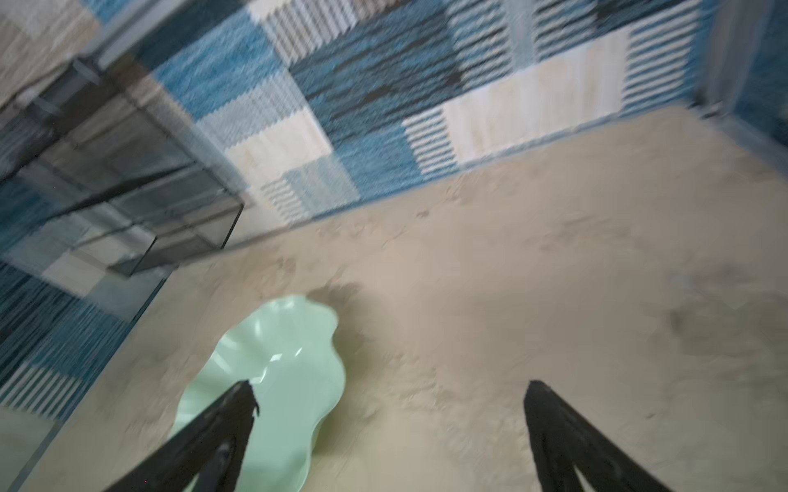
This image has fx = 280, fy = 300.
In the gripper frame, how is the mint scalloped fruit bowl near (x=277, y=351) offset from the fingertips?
left 0.155 metres, down 0.217 metres and forward 0.225 metres
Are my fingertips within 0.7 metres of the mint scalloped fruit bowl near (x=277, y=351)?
yes
